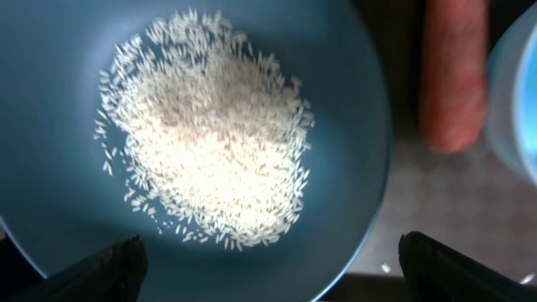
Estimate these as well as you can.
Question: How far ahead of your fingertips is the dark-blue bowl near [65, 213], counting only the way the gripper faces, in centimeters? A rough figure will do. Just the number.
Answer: 6

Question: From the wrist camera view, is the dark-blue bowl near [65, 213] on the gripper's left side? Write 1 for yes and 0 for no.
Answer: 1

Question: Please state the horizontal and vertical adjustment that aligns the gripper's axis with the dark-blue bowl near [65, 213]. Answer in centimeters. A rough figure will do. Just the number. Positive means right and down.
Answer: (-13, 4)

